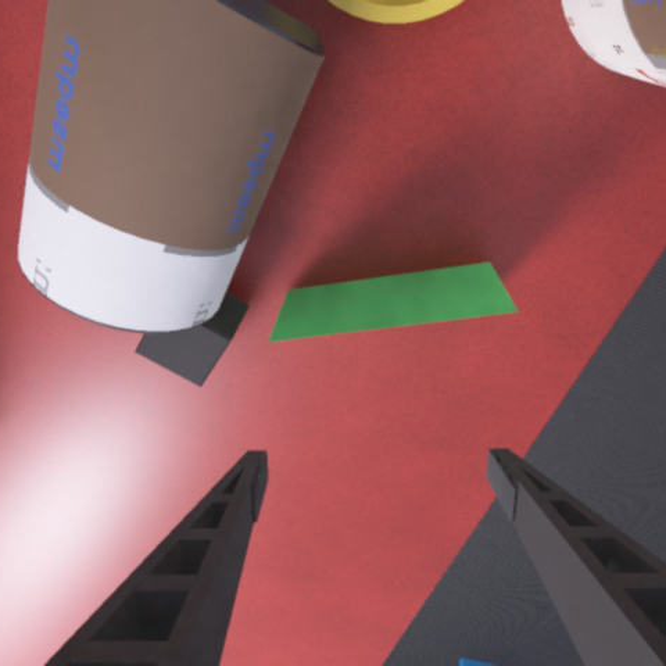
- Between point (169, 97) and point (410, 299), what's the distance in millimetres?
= 115
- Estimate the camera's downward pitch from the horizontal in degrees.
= 58
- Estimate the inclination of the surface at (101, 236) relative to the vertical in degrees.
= 86
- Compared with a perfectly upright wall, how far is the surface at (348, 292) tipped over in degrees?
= 0
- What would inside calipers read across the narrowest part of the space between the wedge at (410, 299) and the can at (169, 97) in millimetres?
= 24
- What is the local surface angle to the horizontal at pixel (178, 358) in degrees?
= 0
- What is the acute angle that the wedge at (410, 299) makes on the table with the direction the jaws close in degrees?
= 10
